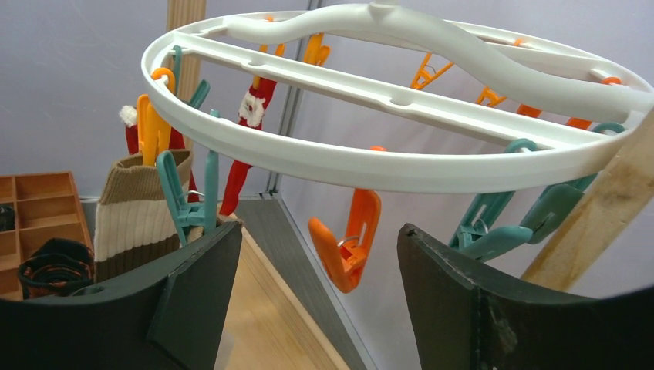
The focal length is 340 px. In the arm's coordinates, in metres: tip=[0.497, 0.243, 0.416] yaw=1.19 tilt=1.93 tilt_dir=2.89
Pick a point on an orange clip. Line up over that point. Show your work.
Orange clip: at (344, 254)
Going straight down, the gripper lands at: (316, 229)
Error right in the image ≈ 0.017 m
Error up in the image ≈ -0.001 m
Image right, in the arm's axes = (cos(yaw), sin(yaw)) = (cos(1.19), sin(1.19)) = (0.372, 0.928)
Image up, in the arm's axes = (-sin(yaw), cos(yaw)) = (-0.928, 0.372)
Move = error right · image right + error up · image up = 0.017 · (0.372, 0.928) + (-0.001) · (-0.928, 0.372) = (0.007, 0.015) m
Goal = tip + move = (0.497, 0.243) + (0.007, 0.015) = (0.504, 0.258) m
Distance to move = √(0.007² + 0.015²) = 0.017 m
Lined up to begin with (within 0.02 m)? 0.017 < 0.02, so yes
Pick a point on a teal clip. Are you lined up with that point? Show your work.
Teal clip: at (191, 213)
Going straight down, the gripper lands at: (316, 229)
Error right in the image ≈ -0.060 m
Error up in the image ≈ 0.024 m
Image right, in the arm's axes = (cos(yaw), sin(yaw)) = (cos(1.19), sin(1.19)) = (0.372, 0.928)
Image up, in the arm's axes = (-sin(yaw), cos(yaw)) = (-0.928, 0.372)
Move = error right · image right + error up · image up = -0.060 · (0.372, 0.928) + 0.024 · (-0.928, 0.372) = (-0.045, -0.047) m
Goal = tip + move = (0.497, 0.243) + (-0.045, -0.047) = (0.452, 0.196) m
Distance to move = √((-0.045)² + (-0.047)²) = 0.065 m
Lined up (within 0.02 m)? 0.065 ≥ 0.02, so no
